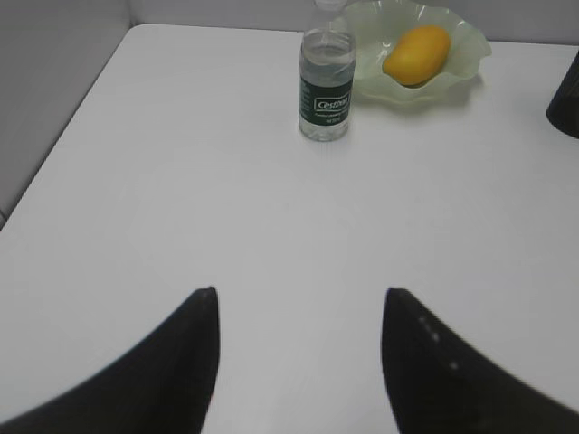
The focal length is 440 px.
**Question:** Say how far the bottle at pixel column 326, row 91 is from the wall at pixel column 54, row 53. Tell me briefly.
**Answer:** It's about 314 mm.

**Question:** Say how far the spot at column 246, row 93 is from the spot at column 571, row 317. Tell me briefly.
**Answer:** It's about 430 mm.

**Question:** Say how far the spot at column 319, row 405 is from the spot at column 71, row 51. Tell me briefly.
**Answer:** It's about 489 mm.

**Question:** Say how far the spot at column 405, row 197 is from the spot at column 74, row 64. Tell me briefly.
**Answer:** It's about 429 mm.

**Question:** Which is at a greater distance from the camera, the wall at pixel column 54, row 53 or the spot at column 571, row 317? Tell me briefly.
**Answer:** The wall at pixel column 54, row 53, by depth.

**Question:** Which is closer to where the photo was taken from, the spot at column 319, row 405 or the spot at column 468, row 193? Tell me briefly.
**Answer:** It's the spot at column 319, row 405.

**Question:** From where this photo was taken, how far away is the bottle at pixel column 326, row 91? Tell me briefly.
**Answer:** I'd estimate 468 mm.

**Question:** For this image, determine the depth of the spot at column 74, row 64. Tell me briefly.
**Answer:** The depth is 553 mm.

